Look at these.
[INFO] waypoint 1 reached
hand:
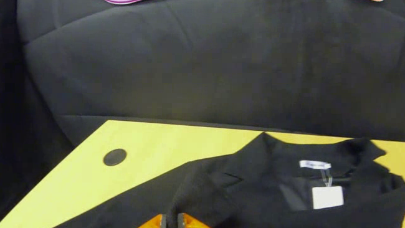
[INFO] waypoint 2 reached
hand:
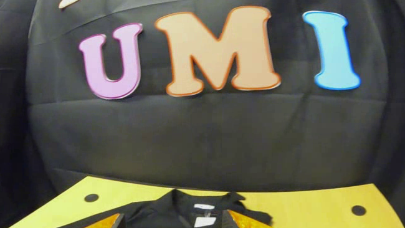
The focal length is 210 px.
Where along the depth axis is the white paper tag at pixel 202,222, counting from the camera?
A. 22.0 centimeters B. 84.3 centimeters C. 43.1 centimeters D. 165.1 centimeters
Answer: C
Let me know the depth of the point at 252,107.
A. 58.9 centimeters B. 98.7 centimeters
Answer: A
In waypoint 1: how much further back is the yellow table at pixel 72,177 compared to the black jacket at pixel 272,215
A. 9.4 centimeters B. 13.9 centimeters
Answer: A
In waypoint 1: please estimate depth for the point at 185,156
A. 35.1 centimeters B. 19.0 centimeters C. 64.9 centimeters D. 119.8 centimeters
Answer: A
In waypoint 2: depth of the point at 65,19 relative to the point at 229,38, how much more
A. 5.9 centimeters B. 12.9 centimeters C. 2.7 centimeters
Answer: B
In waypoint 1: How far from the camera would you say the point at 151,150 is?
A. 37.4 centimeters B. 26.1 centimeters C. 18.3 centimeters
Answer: A
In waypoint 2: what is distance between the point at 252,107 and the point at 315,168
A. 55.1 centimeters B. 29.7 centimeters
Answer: B
